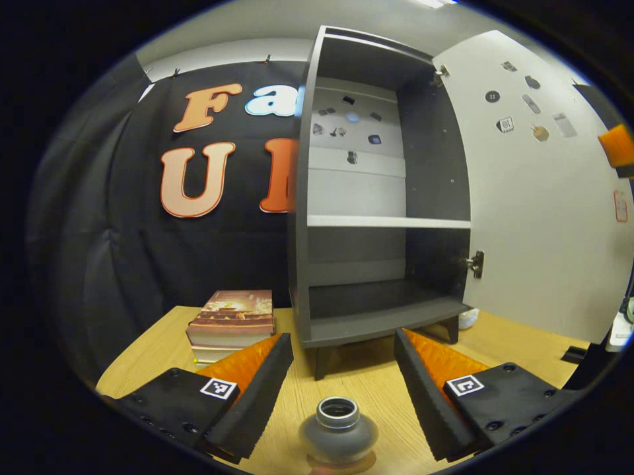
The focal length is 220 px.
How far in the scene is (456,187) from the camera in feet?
1.305

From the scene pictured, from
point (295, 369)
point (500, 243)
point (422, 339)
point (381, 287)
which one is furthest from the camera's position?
point (381, 287)

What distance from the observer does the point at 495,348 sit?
299 millimetres

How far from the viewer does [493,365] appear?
0.804 ft

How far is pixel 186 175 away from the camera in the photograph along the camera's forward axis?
2.123 ft

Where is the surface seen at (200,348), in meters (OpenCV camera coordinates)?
(-0.225, 0.230, 0.299)

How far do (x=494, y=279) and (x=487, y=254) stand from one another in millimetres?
57

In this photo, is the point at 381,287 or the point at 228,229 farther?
the point at 228,229

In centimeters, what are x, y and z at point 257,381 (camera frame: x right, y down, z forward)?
(-3.2, 8.2, 8.0)

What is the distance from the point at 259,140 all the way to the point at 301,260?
0.625 meters

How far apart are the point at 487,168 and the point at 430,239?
0.847ft

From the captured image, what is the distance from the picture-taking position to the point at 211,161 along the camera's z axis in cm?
65.6

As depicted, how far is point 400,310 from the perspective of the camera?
0.377 metres

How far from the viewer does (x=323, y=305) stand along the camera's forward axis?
44.6cm

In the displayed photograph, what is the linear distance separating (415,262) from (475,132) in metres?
0.428

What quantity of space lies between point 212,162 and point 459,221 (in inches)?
30.67

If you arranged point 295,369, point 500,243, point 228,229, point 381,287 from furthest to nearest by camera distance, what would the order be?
point 228,229
point 381,287
point 295,369
point 500,243

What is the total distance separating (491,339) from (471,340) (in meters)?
0.064

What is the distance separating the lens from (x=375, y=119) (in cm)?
59.2

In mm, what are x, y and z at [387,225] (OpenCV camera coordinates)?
(103, -21, 298)

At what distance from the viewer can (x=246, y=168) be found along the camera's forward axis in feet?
2.240

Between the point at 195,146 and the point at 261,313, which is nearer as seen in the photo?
the point at 261,313

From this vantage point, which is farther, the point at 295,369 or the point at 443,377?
the point at 295,369
